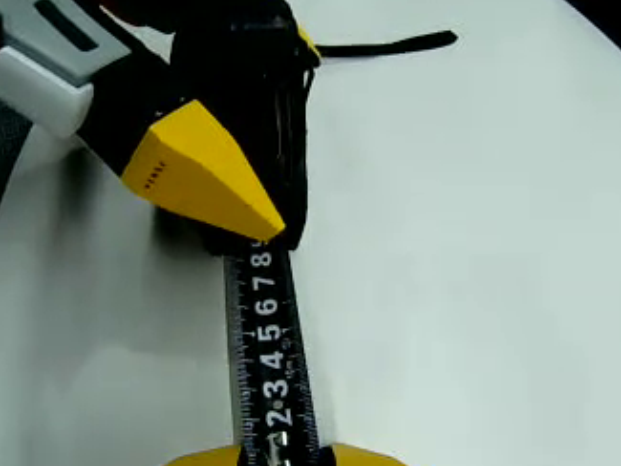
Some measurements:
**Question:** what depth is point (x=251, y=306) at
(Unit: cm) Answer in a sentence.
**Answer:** It's 13.2 centimeters away.

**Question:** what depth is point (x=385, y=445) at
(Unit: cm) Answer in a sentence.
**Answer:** It's 12.4 centimeters away.

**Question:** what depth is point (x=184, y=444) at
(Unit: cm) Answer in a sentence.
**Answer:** It's 12.2 centimeters away.

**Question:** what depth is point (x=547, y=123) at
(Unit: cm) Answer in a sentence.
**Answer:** It's 21.1 centimeters away.

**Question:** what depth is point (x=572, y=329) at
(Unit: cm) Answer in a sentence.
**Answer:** It's 14.5 centimeters away.

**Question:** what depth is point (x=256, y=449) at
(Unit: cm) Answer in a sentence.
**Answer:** It's 10.3 centimeters away.

